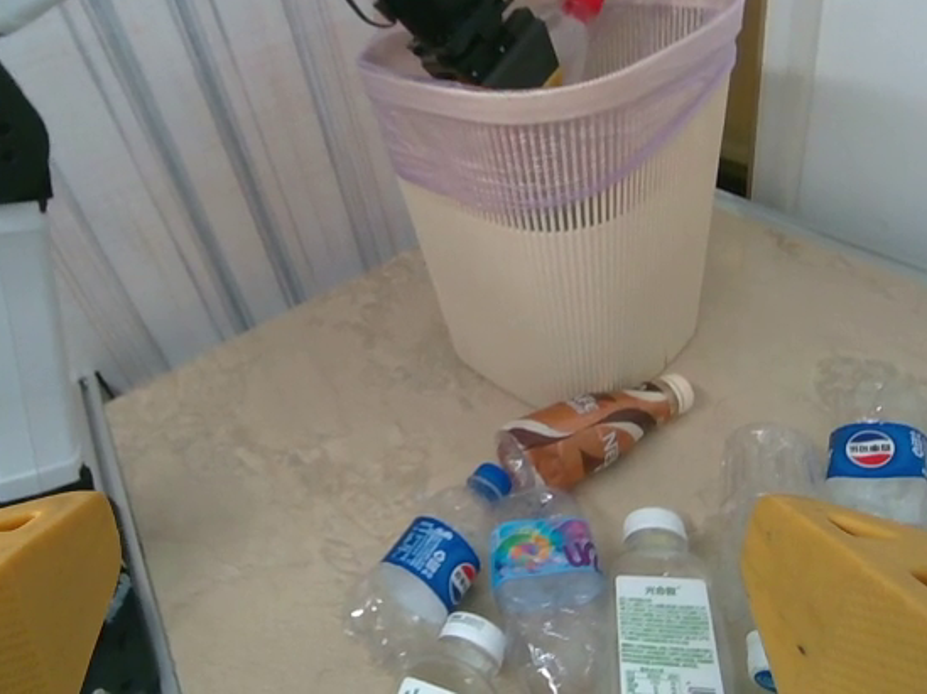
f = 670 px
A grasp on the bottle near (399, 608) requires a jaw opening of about 56 millimetres.
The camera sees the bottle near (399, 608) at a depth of 417 millimetres.
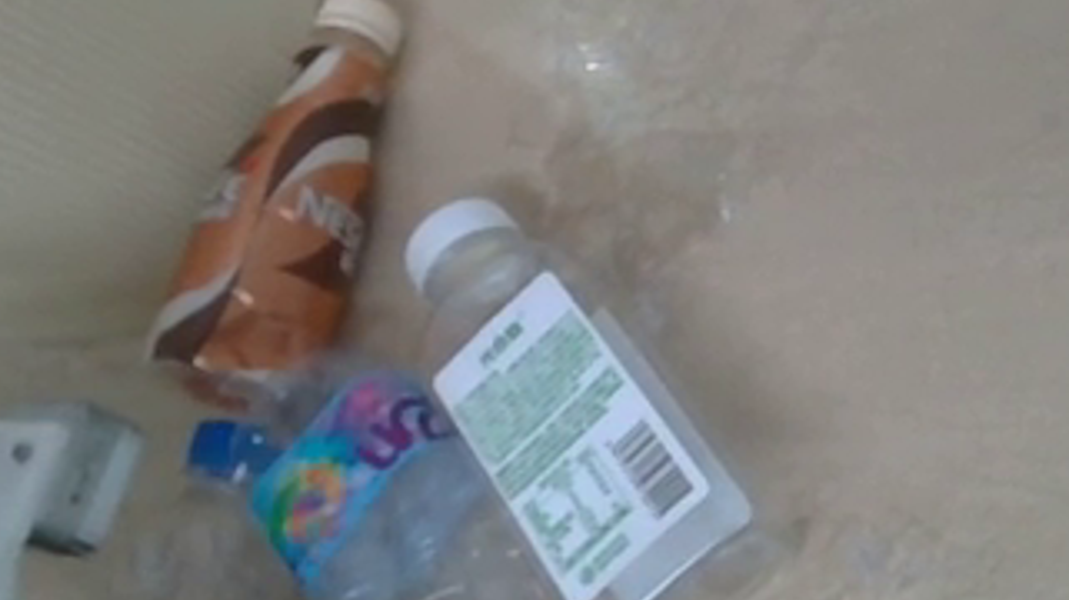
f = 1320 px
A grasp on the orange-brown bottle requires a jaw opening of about 52 millimetres.
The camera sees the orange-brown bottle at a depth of 452 millimetres.
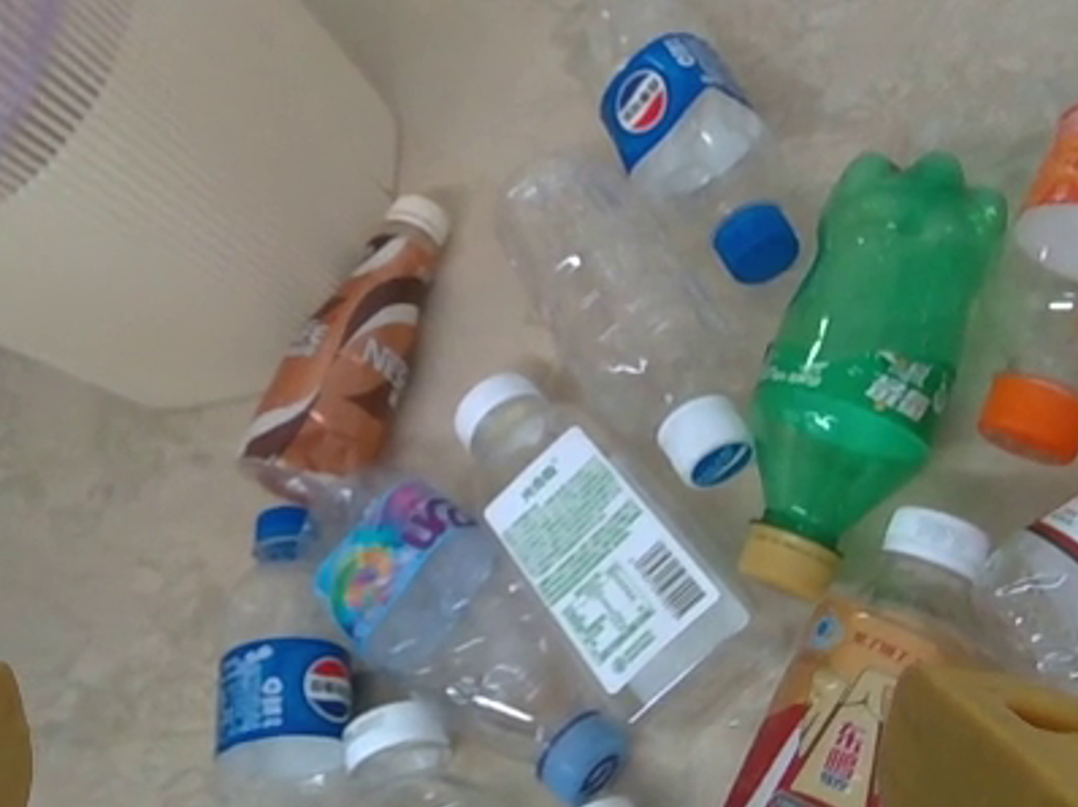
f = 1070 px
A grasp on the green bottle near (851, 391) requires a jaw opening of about 58 millimetres.
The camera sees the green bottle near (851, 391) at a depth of 348 millimetres.
